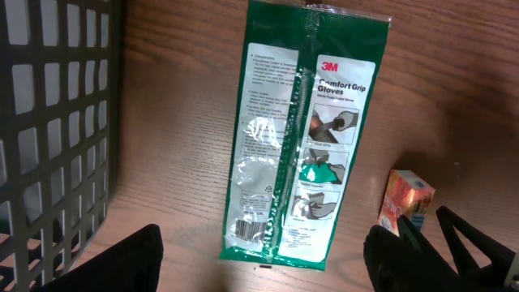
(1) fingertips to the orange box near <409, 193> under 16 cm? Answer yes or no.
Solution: No
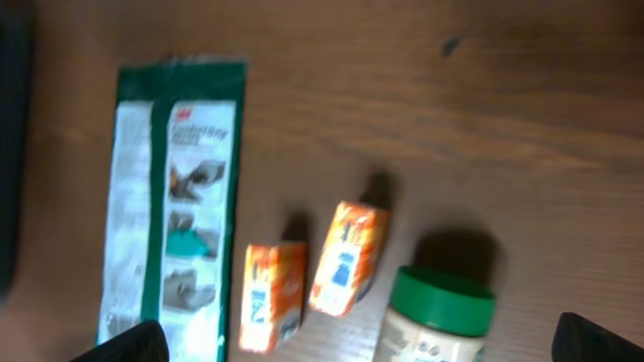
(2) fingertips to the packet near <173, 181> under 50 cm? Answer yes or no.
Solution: Yes
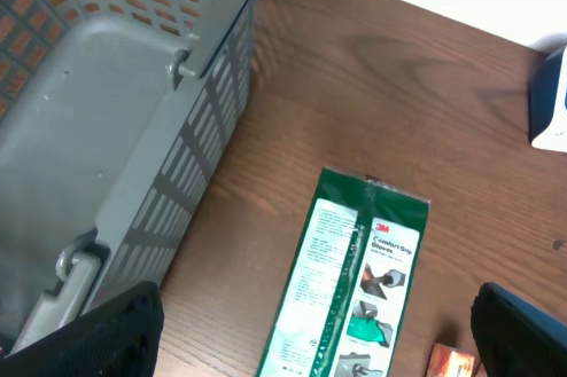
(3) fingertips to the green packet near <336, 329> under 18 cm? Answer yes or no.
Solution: No
